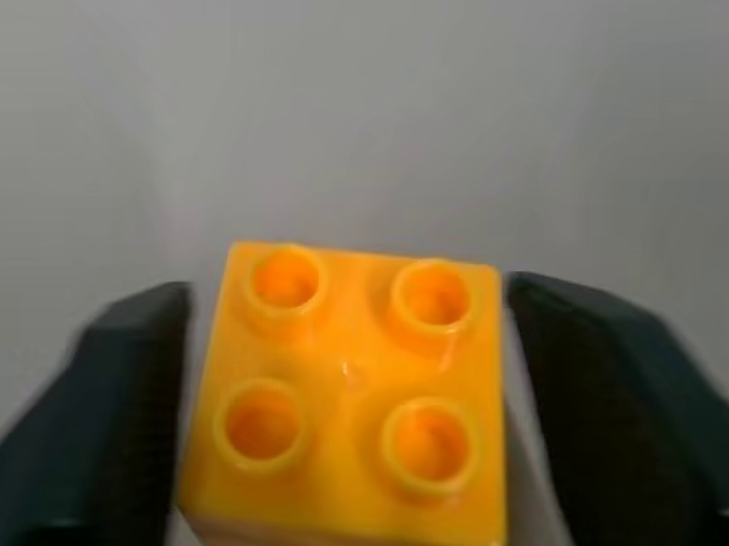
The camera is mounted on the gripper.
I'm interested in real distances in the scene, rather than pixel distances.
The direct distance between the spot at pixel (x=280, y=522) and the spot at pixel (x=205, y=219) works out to 7.5 cm.
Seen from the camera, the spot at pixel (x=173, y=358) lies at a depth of 8.6 cm.
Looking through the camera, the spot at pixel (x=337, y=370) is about 8.3 cm away.
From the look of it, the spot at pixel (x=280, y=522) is 7.5 cm from the camera.
